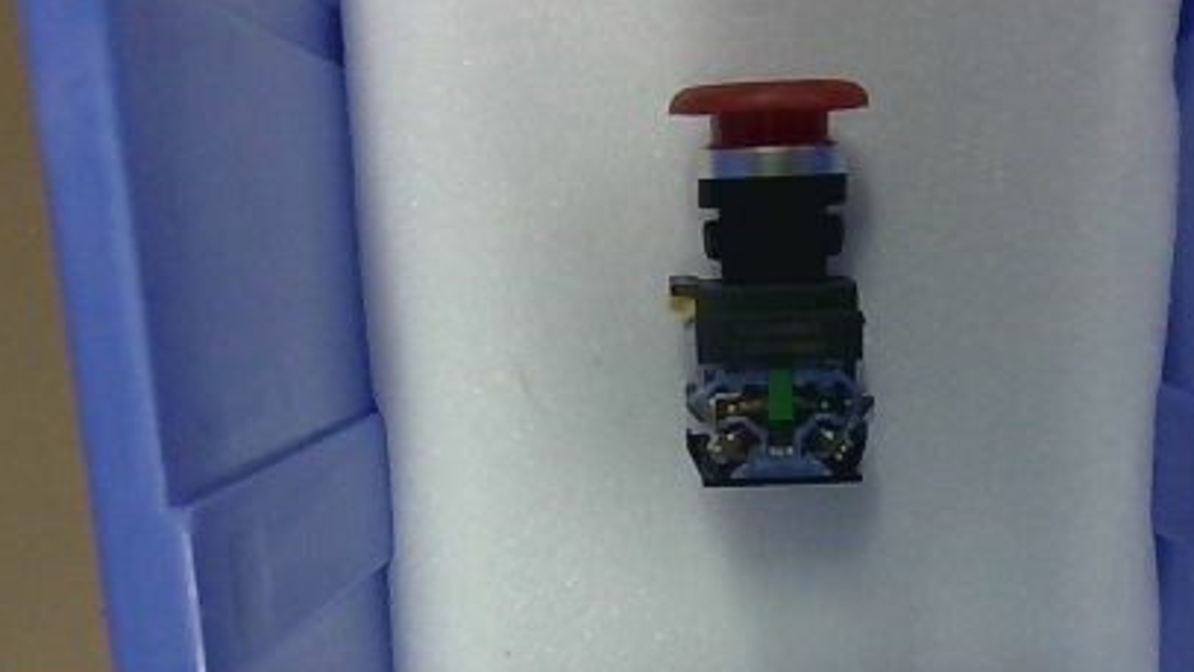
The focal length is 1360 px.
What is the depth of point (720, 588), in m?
0.30
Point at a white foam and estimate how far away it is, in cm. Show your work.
Location: (620, 629)
Edge pixels: (377, 369), (1162, 324)
Size in the image = sqrt((1162 - 377)^2 + (369 - 324)^2) = 786 px
True size: about 16.9 cm
Depth = focal length * true size / size in the image = 1360 * 16.9 / 786 = 29.2 cm
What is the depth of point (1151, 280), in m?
0.29
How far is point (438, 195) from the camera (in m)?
0.29
